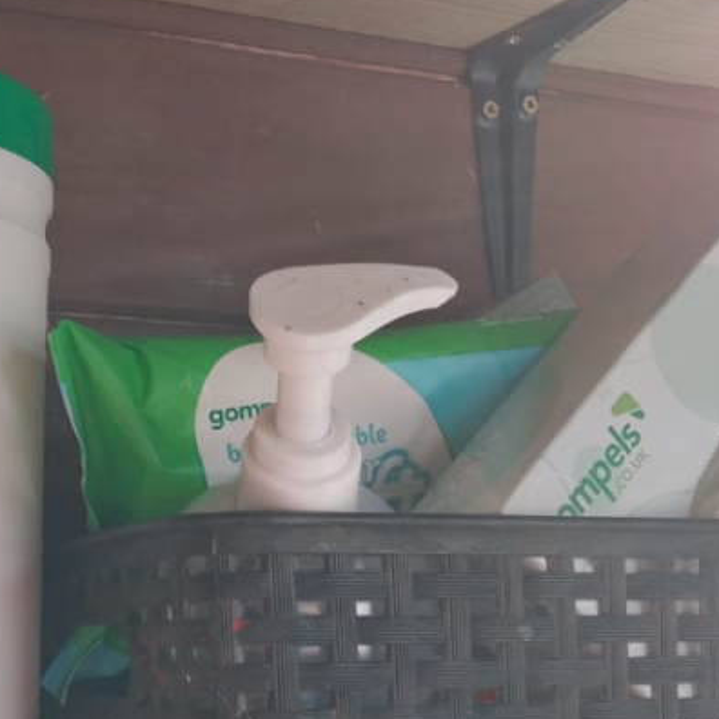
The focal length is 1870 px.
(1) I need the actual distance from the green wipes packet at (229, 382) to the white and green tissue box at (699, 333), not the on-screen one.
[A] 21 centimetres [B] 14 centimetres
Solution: B
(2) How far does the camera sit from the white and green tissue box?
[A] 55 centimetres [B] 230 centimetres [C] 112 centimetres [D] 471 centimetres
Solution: A
